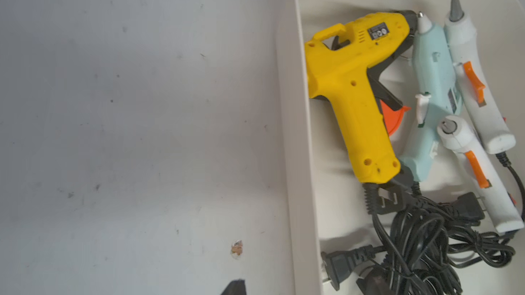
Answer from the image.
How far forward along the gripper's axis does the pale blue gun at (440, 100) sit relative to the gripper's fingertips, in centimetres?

16.4 centimetres

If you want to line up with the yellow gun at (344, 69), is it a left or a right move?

right

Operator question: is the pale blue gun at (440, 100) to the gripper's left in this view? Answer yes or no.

no

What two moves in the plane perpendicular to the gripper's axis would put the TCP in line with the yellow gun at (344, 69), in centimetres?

right: 4.9 centimetres, up: 4.8 centimetres

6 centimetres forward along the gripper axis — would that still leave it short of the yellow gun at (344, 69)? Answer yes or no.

yes

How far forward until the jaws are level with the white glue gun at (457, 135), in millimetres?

132 millimetres

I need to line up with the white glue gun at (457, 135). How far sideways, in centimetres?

right: 15.6 centimetres

